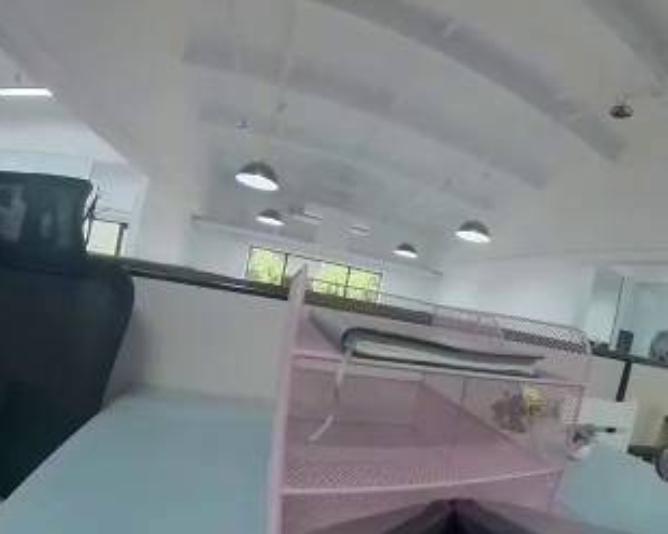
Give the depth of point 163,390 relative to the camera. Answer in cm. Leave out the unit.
67.5
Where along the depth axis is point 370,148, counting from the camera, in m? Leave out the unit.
4.752
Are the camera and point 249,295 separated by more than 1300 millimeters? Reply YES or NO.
NO
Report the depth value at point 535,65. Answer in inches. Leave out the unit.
103.6
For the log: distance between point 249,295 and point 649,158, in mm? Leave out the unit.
4612
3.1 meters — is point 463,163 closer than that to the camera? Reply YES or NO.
NO
